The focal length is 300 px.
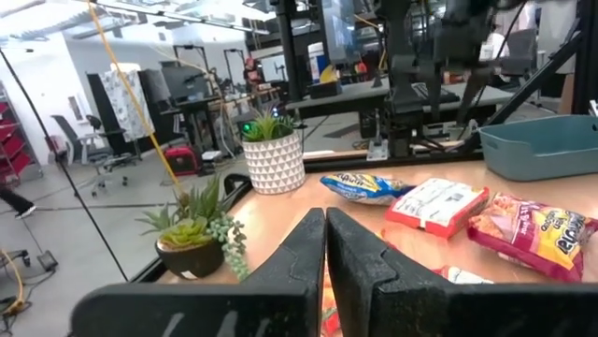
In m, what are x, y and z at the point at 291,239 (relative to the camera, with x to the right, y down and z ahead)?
(-0.003, 0.017, 0.078)

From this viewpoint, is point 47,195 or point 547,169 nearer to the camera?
point 547,169

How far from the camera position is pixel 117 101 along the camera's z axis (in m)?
5.99

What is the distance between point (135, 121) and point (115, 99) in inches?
20.80

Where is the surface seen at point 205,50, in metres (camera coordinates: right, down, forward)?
(-1.653, -2.081, 5.180)

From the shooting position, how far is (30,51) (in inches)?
194.43

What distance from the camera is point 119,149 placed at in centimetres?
596.0

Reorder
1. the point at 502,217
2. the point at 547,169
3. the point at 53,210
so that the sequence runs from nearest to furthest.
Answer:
the point at 502,217
the point at 547,169
the point at 53,210

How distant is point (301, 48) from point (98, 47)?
6207mm

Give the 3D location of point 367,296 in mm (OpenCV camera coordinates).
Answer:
(14, 27, 65)

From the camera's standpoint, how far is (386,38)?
674 millimetres

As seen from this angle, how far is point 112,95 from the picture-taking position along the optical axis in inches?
234.01

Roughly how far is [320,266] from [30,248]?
3692 millimetres

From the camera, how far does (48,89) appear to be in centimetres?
509.7

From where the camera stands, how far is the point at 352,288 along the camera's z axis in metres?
0.08

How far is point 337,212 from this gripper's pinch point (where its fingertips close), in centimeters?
1.2

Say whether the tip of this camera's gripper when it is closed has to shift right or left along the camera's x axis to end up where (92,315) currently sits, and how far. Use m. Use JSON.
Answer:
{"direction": "left", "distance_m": 0.035}

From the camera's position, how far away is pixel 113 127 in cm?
594.7

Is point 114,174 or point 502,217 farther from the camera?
point 114,174

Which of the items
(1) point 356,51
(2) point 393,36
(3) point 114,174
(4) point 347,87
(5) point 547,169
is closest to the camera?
(5) point 547,169

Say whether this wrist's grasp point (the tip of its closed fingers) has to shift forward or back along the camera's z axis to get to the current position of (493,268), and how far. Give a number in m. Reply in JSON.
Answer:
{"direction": "forward", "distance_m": 0.237}

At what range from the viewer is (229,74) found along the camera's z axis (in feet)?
17.31

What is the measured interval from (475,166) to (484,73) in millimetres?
283

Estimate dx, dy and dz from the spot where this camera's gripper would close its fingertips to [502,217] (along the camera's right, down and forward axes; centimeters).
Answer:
(23.0, 3.6, 24.9)

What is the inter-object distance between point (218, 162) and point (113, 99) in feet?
10.31

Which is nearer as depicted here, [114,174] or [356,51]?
[356,51]

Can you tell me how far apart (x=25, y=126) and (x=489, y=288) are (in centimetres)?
668.2
